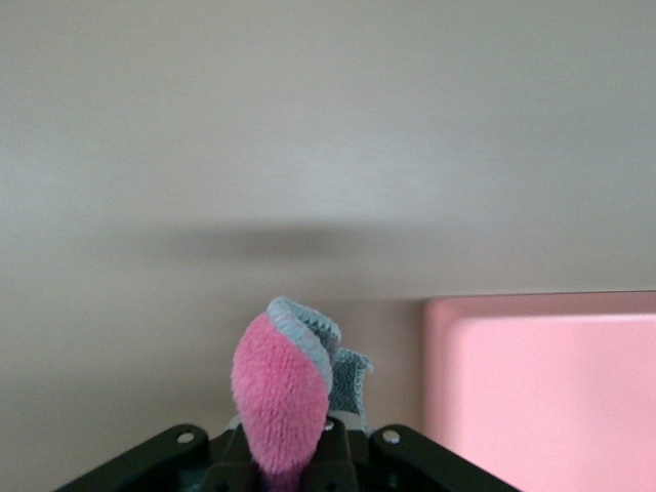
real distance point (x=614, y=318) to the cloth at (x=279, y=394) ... 35cm
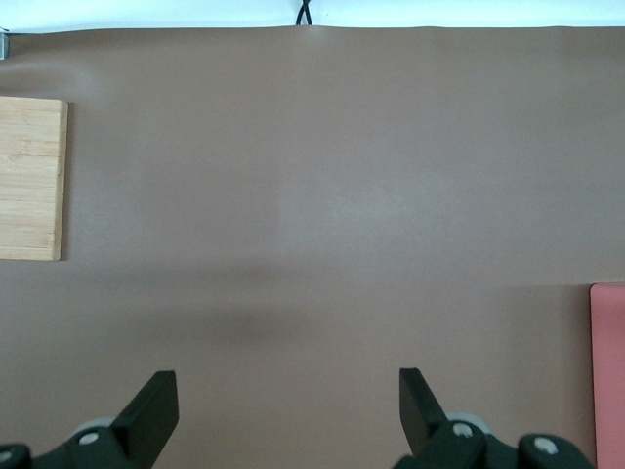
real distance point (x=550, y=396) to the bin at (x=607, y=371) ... 8cm
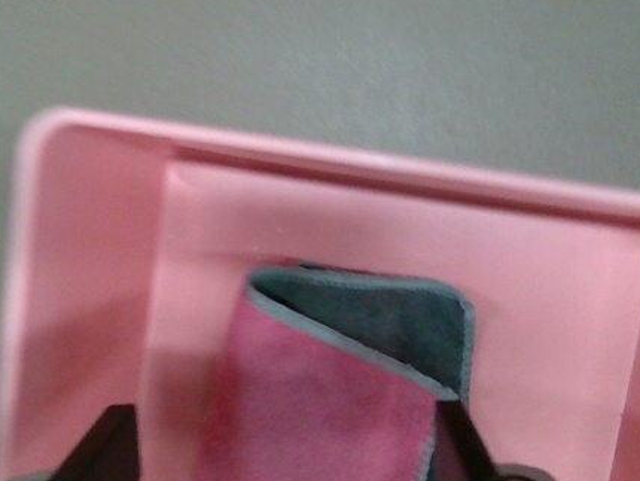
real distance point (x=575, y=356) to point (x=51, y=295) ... 21cm
